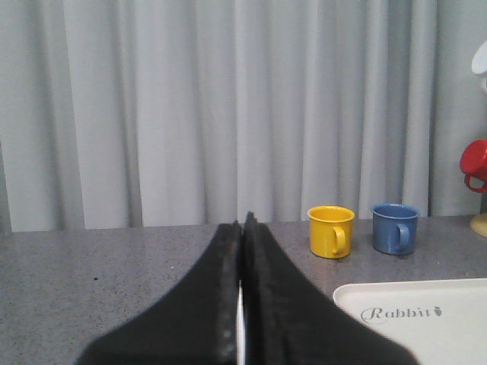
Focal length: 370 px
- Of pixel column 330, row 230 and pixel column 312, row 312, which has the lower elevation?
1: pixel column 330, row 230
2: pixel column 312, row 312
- 1
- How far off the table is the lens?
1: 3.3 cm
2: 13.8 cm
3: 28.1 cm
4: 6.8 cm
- 3
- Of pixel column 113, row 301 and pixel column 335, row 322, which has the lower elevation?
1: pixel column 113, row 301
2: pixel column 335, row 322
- 1
